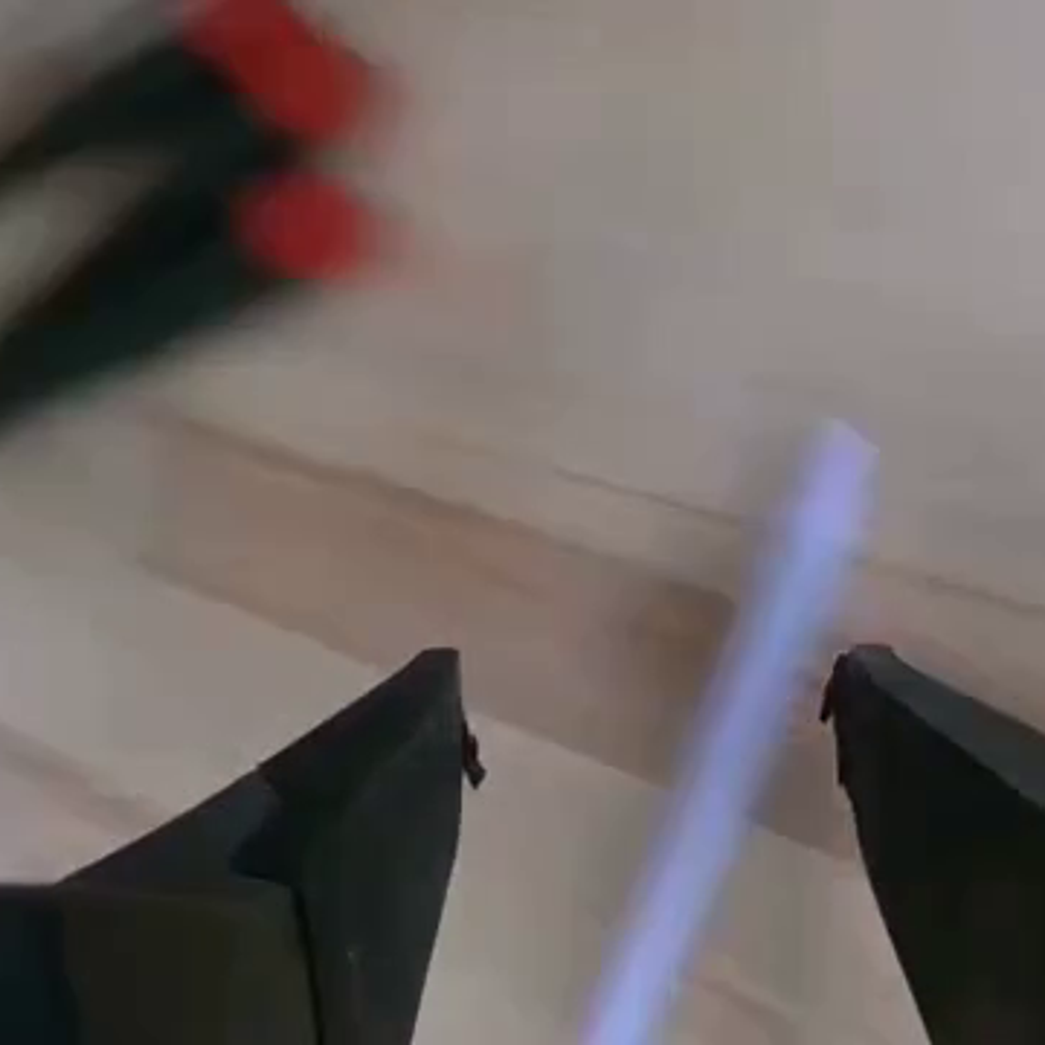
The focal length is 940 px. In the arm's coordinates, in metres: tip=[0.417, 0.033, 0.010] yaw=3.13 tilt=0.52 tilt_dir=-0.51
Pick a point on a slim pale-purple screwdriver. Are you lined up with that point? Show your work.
Slim pale-purple screwdriver: pixel (744, 698)
Spot straight below the gripper: (716, 643)
Offset right in the image ≈ 0.004 m
Offset up in the image ≈ -0.007 m
Image right, in the arm's axes = (cos(yaw), sin(yaw)) = (cos(3.13), sin(3.13)) = (-1.000, 0.012)
Image up, in the arm's axes = (-sin(yaw), cos(yaw)) = (-0.012, -1.000)
Move = offset right · image right + offset up · image up = 0.004 · (-1.000, 0.012) + (-0.007) · (-0.012, -1.000) = (-0.004, 0.007) m
New position = tip + move = (0.417, 0.033) + (-0.004, 0.007) = (0.413, 0.040) m
Distance to move = √((-0.004)² + 0.007²) = 0.008 m
Lined up (within 0.02 m)? 0.008 < 0.02, so yes
